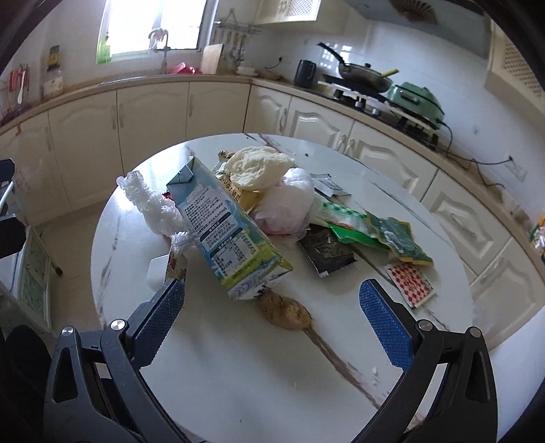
Is the separation between the milk carton at pixel (x=225, y=232) and the camera under 30 cm?
=> yes
Is the separation between the round marble tabletop at pixel (x=238, y=392) and the camera under 20 cm?
=> yes
Is the separation between the white bag at pixel (x=290, y=204) and the camera under 46 cm?
=> yes
Is the separation between the brown root scrap at pixel (x=286, y=310) and the camera under 20 cm?
=> yes
Is the separation between the dark sachet at pixel (x=327, y=254) and the camera under 10 cm?
=> no
